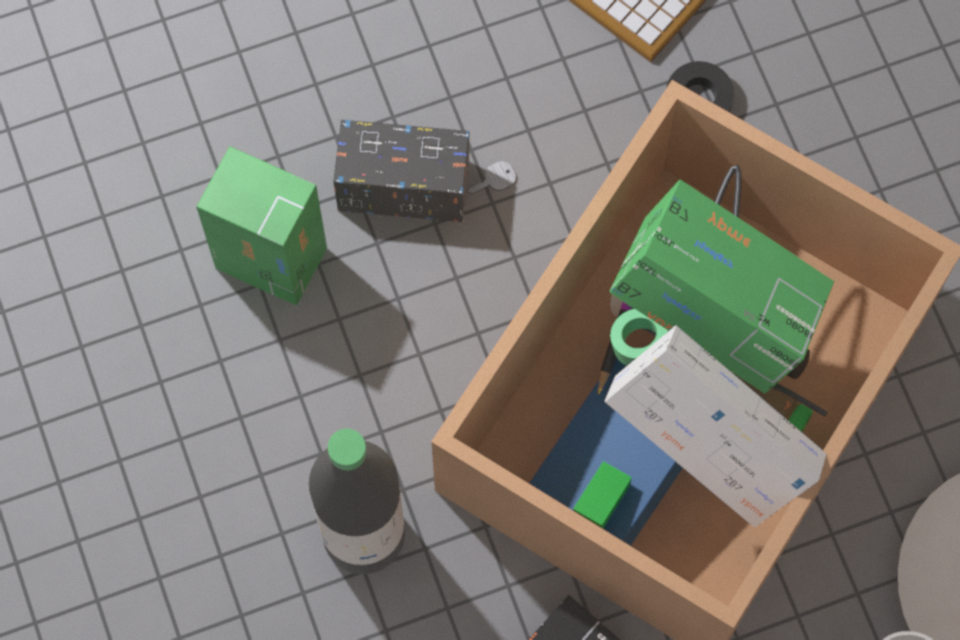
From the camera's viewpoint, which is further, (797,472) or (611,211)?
(611,211)

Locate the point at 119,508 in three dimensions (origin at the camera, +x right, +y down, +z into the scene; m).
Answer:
(-0.332, 0.174, 2.176)

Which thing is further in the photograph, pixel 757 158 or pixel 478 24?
pixel 478 24

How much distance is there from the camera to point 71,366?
221.9 centimetres

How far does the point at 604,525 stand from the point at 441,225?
35.5 cm

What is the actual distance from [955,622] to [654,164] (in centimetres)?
50.3

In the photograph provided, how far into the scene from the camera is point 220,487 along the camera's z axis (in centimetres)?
218.2

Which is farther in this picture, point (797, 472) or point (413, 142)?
point (413, 142)

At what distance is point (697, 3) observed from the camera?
2323mm

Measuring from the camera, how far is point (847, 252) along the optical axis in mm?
2197

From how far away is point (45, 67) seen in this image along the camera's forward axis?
231.6 cm

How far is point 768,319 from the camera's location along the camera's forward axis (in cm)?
201.2

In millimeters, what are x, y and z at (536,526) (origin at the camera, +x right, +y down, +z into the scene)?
(49, 181, 2067)

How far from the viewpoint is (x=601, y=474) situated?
6.876 ft

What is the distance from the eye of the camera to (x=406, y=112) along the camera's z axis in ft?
7.550

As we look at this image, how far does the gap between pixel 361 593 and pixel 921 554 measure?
51.1 cm

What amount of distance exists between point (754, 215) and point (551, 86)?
0.783 feet

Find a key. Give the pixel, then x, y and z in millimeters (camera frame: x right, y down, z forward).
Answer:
(496, 177), at (16, -137, 2276)
